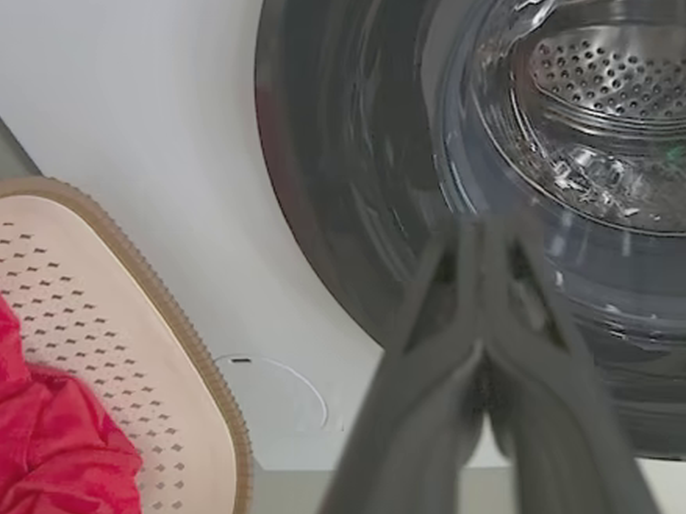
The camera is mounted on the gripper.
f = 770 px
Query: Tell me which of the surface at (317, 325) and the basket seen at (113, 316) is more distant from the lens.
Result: The surface at (317, 325).
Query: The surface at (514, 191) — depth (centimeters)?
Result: About 57.4 cm.
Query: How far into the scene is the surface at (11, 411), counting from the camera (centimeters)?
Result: About 58.1 cm.
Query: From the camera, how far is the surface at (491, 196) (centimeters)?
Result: About 56.6 cm.
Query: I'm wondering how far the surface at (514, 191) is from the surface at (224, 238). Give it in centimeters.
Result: About 25.3 cm.
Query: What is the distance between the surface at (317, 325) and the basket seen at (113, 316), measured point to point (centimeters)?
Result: About 17.4 cm.
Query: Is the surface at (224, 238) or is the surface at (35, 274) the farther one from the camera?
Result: The surface at (224, 238).
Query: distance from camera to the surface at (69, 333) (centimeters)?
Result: About 63.0 cm.
